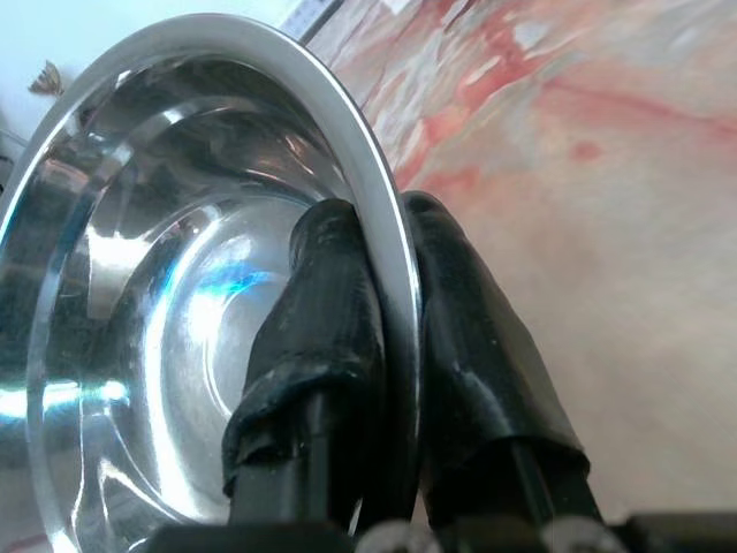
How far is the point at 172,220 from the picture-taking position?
15.2 centimetres

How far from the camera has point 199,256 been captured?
0.151 metres

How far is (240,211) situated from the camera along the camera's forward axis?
0.470ft

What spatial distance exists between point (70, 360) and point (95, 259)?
34 millimetres

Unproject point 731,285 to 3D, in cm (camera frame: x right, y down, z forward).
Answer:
(9.5, 0.4, 12.1)

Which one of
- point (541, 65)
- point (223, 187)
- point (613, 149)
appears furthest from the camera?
point (541, 65)

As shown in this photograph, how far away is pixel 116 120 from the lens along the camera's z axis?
0.127 meters

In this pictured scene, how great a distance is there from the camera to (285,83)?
7.9cm

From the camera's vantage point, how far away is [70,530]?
13.5 cm

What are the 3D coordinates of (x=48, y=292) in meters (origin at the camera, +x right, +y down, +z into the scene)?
(-0.102, 0.007, 0.149)

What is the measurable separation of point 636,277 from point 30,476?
19.3 centimetres

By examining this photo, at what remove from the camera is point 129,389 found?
15.5cm

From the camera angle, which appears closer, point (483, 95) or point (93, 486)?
point (93, 486)

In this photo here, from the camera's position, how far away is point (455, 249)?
67mm

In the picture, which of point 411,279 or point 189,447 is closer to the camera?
point 411,279

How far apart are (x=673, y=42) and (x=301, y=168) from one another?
162 mm

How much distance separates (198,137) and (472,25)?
0.864 ft

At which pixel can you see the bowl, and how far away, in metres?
(173, 288), 0.155 metres
